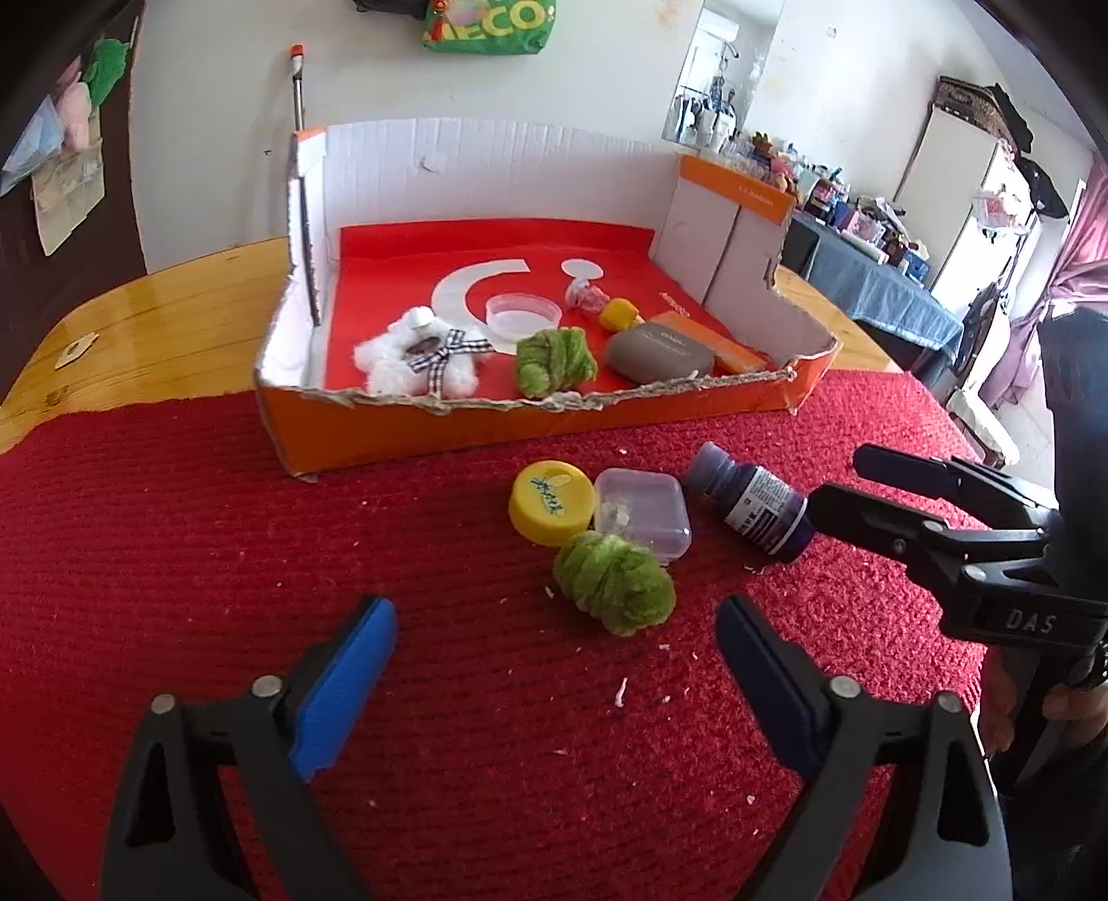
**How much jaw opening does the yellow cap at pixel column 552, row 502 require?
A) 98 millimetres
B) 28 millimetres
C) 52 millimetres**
B

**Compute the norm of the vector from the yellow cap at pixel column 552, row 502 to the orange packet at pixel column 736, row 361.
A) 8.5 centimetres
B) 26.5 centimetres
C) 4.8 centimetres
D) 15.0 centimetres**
D

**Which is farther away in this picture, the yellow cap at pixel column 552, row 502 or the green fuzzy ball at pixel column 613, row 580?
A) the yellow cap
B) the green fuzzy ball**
A

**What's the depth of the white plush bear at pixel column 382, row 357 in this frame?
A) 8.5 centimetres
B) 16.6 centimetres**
B

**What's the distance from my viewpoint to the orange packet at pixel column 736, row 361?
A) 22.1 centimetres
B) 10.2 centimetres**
A

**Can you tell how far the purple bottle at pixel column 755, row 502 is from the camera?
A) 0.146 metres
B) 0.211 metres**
A

